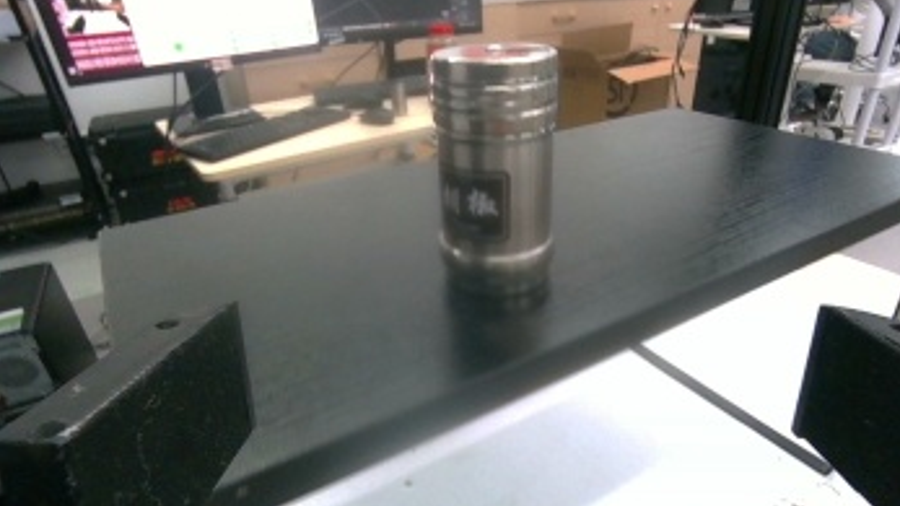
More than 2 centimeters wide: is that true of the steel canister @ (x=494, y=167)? yes
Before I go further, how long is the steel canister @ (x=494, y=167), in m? 0.083 meters
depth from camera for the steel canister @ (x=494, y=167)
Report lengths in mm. 176 millimeters
